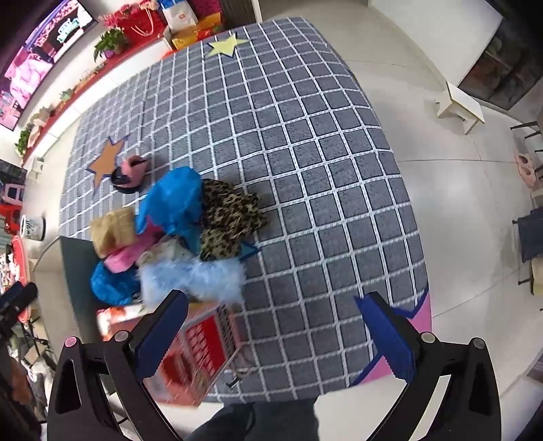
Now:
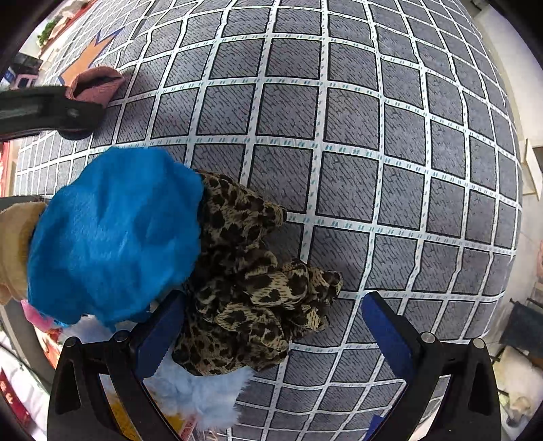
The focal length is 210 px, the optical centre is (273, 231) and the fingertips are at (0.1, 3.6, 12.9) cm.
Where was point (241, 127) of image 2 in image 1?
[210, 165]
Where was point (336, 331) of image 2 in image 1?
[277, 226]
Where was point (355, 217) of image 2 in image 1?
[260, 176]
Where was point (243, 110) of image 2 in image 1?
[209, 158]
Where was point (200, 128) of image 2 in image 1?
[195, 170]
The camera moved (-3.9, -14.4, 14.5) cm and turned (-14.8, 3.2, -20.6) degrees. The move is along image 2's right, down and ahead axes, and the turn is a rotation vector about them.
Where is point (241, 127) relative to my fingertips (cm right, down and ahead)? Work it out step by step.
Same point in image 1: (210, 165)
Lens distortion: too large to triangulate
Estimated depth ≈ 11.6 cm
Right of the camera ≈ -2.0 cm
Down from the camera ≈ -6.4 cm
Offset = (right, down, depth) - fingertips = (-2.0, -6.4, 11.6) - (0.1, 3.6, 12.9) = (-2.1, -10.0, -1.3) cm
Between the fingers? no
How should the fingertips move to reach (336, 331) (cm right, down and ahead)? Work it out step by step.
Same point in image 1: (277, 226)
Lens distortion: noticeable, but triangulation still works here
With the camera's turn undone = (277, 226) rotated by (14.8, -3.2, 20.6) degrees = (277, 171)
Shift in y = 171 - 331 = -160 px
Pixels from centre = 171 - 231 = -60 px
Depth = (focal length × move down - pixels from centre × move ahead) / shift = (210 × (-14.4) - (-60) × 14.5) / (-160) = (-3024 - (-870)) / (-160) = -2154 / (-160) = 13.5 cm
Right of the camera ≈ 4.5 cm
Down from the camera ≈ 7.3 cm
Offset = (right, down, depth) - fingertips = (4.5, 7.3, 13.5) - (0.1, 3.6, 12.9) = (4.4, 3.7, 0.6) cm
Between the fingers? no
